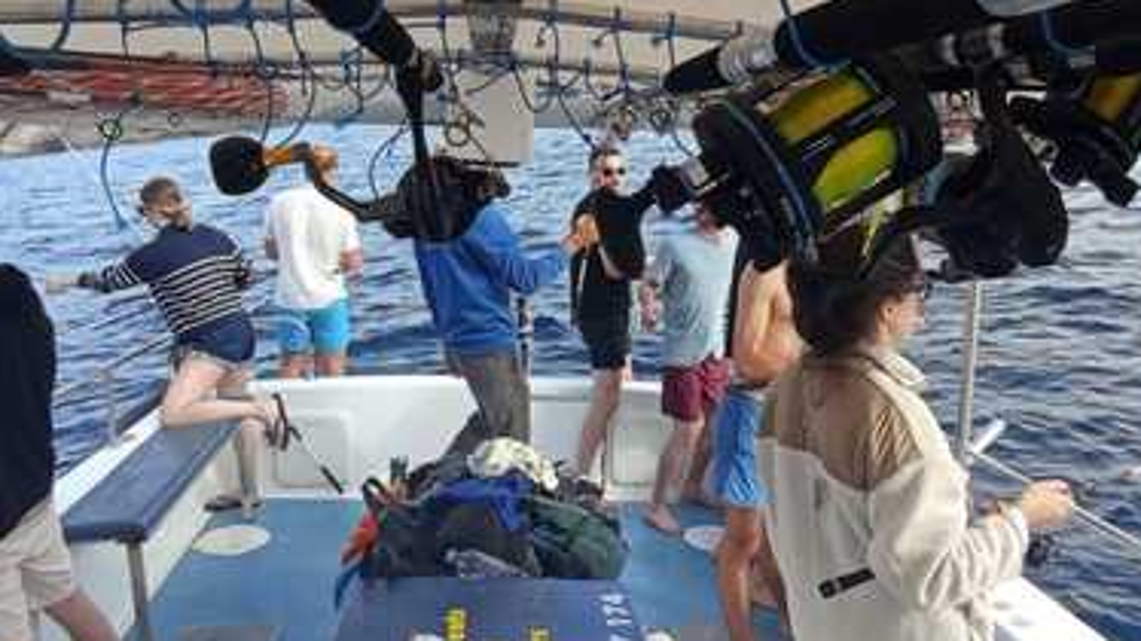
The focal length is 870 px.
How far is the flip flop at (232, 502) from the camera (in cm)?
423.4
